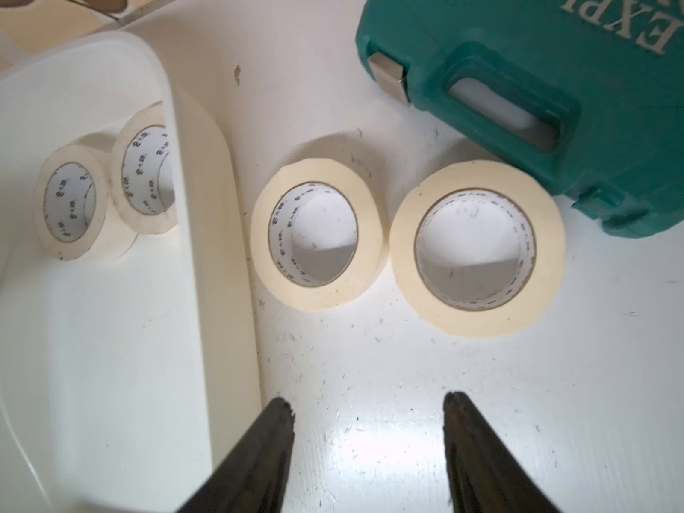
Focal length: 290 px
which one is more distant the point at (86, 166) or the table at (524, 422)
The point at (86, 166)
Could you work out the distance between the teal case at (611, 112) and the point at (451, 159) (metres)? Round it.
0.10 metres
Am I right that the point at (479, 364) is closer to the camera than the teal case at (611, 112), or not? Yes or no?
No
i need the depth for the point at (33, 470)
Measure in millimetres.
362 millimetres
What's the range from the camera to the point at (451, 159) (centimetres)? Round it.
23 centimetres
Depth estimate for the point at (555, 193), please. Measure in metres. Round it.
0.18 metres
